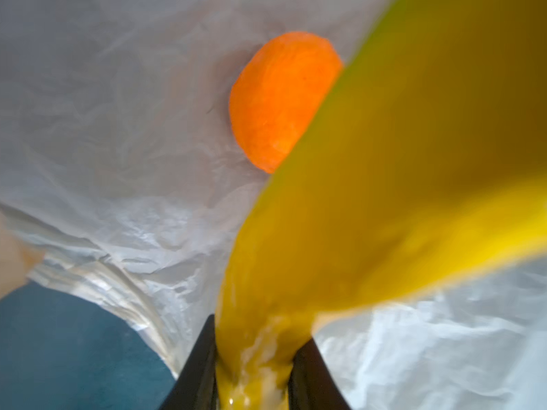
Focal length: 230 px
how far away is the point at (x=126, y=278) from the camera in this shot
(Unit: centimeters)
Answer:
I'd estimate 12.5 centimeters.
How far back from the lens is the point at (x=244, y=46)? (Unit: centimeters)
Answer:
Maybe 10.5 centimeters.
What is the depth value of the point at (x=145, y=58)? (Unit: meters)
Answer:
The point at (x=145, y=58) sits about 0.091 meters away.
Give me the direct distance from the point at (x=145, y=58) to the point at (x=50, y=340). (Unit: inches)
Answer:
It comes to 6.0 inches.
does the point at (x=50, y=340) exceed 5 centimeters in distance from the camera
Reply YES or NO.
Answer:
YES
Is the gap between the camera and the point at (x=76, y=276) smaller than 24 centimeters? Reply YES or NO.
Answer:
YES
